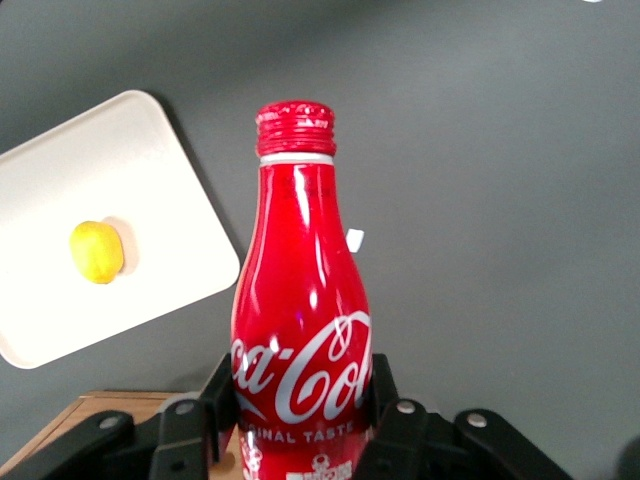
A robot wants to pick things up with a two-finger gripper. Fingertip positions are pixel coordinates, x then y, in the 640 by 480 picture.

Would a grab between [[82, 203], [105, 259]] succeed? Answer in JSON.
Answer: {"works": false, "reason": "finger_hits_object"}

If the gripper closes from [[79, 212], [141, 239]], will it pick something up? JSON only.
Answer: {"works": false, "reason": "slips"}

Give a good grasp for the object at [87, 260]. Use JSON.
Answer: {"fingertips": [[93, 216], [114, 283]]}

